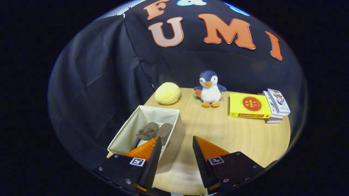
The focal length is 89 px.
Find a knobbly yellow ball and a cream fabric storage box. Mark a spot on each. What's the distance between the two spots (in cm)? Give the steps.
Knobbly yellow ball: pixel (167, 93), depth ~ 53.0 cm
Cream fabric storage box: pixel (174, 128), depth ~ 26.5 cm
Gap in the image plane ~ 15.5 cm
Depth gap = 53.0 - 26.5 = 26.5 cm
Straight-line distance = sqrt(gap in the image plane**2 + depth gap**2) = sqrt(15.5**2 + 26.5**2) = 30.7 cm
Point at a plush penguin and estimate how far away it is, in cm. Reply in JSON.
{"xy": [209, 89], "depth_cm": 46.7}
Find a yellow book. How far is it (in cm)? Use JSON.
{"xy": [250, 105], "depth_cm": 37.9}
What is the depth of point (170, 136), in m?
0.240
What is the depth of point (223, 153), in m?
0.077
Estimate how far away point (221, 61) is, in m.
0.510
